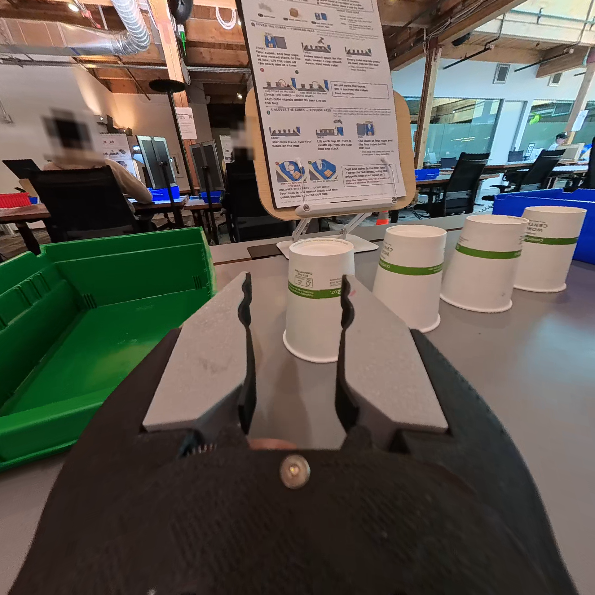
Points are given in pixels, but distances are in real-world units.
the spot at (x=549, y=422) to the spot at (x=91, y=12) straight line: 619.8 centimeters
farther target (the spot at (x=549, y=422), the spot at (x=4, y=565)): The spot at (x=549, y=422)
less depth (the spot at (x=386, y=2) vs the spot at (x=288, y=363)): The spot at (x=288, y=363)
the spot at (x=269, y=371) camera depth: 24.9 centimeters
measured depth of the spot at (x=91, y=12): 355.9 centimeters
